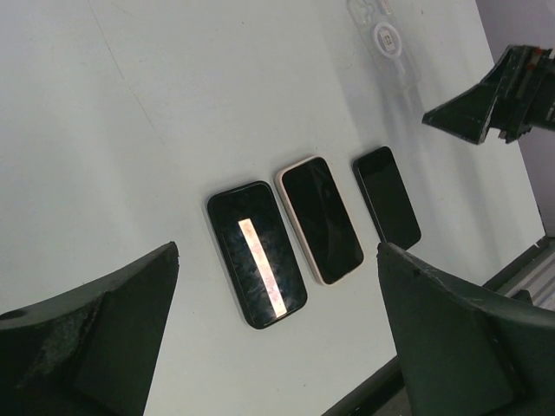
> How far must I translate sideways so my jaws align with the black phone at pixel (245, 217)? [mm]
Around 35 mm to the left.
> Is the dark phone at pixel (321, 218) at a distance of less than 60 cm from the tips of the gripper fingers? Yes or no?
Yes.
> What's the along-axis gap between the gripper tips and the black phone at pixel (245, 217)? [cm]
14.3 cm more.
